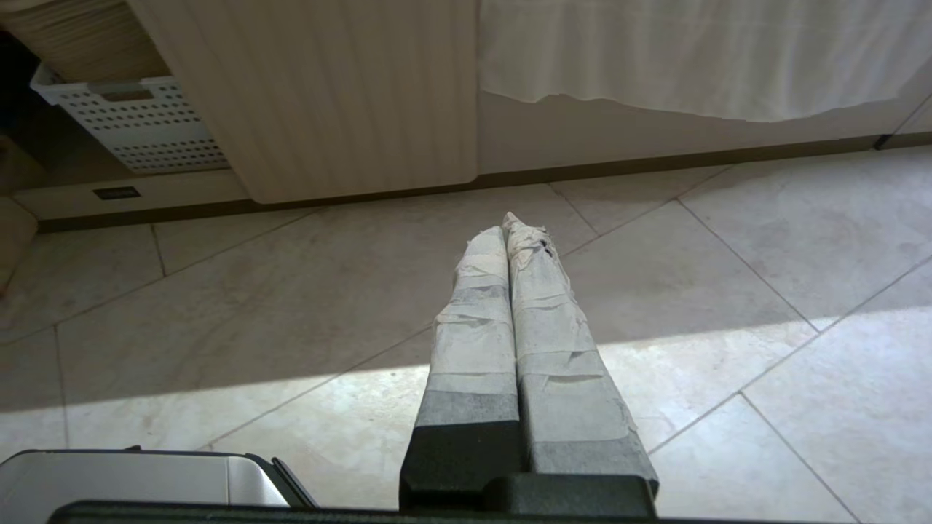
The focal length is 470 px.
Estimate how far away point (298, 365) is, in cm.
75.7
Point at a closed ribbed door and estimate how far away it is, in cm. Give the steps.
Pixel: (328, 94)
Opposite edges: (190, 101), (476, 101)
Span in the image = 476 - 190 = 286 px
True span: about 41.8 cm
Distance from the camera = focal length * true span / span in the image = 470 * 41.8 / 286 = 68.7 cm
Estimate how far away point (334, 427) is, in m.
0.70
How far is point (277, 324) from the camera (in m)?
0.80
